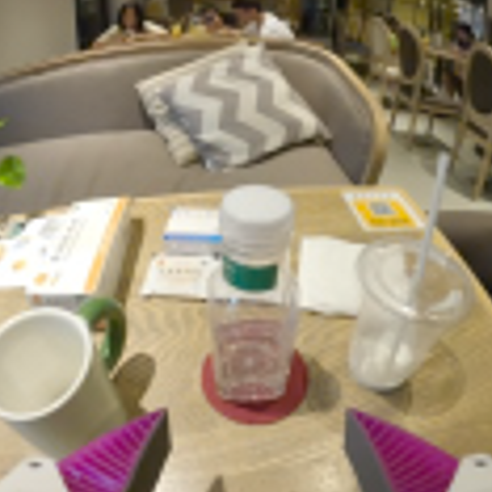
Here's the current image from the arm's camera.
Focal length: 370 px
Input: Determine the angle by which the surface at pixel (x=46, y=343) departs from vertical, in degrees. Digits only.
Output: 20
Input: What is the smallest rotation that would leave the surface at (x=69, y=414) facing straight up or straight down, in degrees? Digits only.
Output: 89
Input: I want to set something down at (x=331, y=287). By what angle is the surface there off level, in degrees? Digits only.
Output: 2
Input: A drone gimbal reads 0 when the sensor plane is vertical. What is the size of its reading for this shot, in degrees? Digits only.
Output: 39
